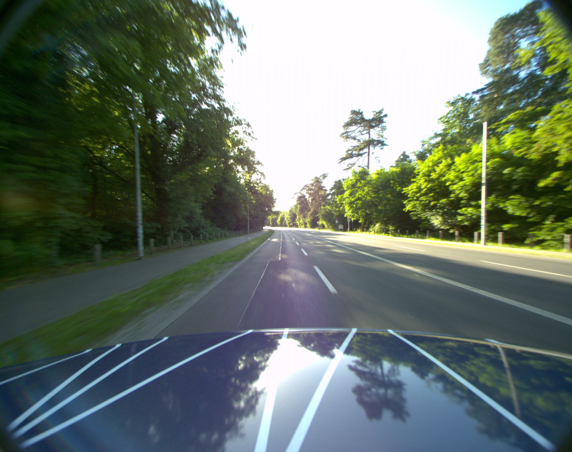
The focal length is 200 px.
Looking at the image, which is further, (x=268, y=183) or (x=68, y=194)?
(x=268, y=183)

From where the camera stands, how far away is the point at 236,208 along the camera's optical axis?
109ft

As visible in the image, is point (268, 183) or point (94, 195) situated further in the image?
point (268, 183)

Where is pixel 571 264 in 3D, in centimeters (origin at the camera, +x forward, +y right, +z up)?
(721, 1021, -131)

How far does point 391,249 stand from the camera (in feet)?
40.3

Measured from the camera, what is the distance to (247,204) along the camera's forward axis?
113ft

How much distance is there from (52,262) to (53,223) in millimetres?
1293

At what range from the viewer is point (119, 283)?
6106mm

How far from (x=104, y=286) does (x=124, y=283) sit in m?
0.45

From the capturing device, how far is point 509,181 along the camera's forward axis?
1372 centimetres

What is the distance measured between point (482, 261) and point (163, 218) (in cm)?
1900

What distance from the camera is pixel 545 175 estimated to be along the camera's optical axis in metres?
12.0

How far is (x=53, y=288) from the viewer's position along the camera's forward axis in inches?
225

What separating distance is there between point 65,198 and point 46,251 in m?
2.06

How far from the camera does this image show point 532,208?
493 inches

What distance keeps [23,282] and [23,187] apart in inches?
110

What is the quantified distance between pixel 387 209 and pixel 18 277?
32.1m

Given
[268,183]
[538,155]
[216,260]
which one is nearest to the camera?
[216,260]

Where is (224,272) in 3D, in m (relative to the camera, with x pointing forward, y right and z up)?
(7.50, -2.33, -1.67)

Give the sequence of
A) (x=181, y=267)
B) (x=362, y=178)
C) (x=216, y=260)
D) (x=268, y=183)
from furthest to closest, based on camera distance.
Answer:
(x=268, y=183)
(x=362, y=178)
(x=216, y=260)
(x=181, y=267)

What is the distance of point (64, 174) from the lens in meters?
6.49

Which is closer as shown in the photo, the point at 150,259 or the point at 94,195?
the point at 150,259

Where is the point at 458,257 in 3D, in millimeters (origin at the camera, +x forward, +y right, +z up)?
(9199, 7871, -1350)
